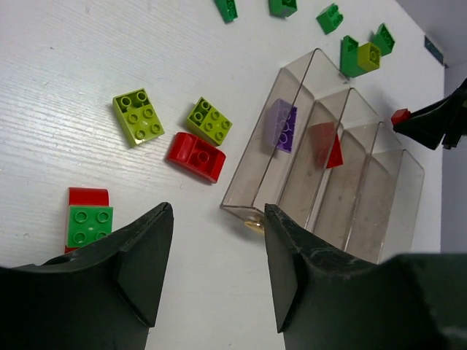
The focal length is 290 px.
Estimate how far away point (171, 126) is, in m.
0.305
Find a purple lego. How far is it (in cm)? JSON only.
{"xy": [279, 129], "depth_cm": 34.2}
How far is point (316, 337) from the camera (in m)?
0.068
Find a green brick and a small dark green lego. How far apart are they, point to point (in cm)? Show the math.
Green brick: pixel (135, 112), depth ≈ 26.5 cm
Small dark green lego: pixel (90, 222), depth ≈ 22.5 cm
Gap across the image ≈ 9.9 cm
Depth gap = 26.5 - 22.5 = 4.0 cm
Distance = √(gap across the image² + depth gap²) = √(9.9² + 4.0²) = 10.7 cm
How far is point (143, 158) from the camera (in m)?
0.287
